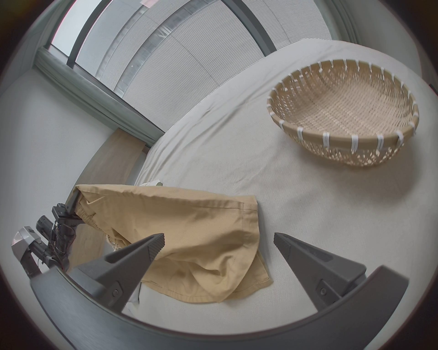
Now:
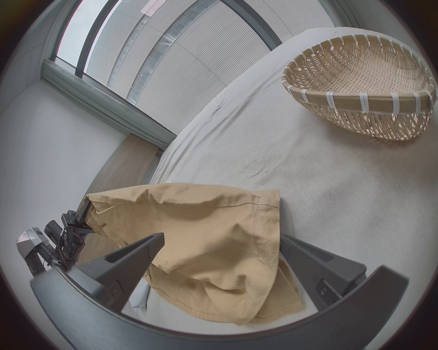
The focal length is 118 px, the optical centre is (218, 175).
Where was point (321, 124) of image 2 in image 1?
[296, 143]
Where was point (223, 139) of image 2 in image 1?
[211, 145]
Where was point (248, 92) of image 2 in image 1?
[237, 100]
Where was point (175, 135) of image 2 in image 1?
[163, 132]
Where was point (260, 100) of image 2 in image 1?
[247, 110]
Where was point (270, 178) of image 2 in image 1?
[249, 185]
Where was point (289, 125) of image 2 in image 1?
[269, 141]
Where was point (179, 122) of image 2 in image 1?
[168, 118]
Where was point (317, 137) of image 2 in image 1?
[290, 155]
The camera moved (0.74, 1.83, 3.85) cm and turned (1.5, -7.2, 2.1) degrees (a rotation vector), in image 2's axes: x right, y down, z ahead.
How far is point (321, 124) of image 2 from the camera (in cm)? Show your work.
In image 1: (296, 143)
Lens distortion: too large to triangulate
Depth: about 13.8 cm
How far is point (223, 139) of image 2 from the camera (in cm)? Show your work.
In image 1: (211, 145)
Lens distortion: small
Without the rotation = (211, 145) rotated by (-1.5, 7.2, -2.1) degrees = (225, 148)
Parallax in y = 148 - 139 = 9 px, too small to triangulate
Depth: about 35.6 cm
